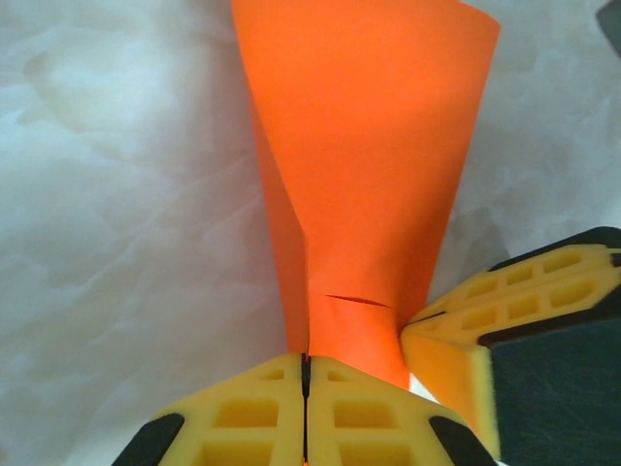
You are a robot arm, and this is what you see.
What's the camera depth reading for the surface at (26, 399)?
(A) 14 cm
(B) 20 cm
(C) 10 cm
C
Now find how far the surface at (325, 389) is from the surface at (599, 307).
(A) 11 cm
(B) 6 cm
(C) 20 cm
B
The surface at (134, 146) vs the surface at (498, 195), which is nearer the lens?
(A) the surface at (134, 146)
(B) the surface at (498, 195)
A
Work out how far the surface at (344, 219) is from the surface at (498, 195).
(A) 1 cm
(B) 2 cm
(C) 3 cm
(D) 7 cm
D
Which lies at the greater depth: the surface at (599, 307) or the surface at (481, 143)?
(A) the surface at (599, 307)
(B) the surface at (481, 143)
B
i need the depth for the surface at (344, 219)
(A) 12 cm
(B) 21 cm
A
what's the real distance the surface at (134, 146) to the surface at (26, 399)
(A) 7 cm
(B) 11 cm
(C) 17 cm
A
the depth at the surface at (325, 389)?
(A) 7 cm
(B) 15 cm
A
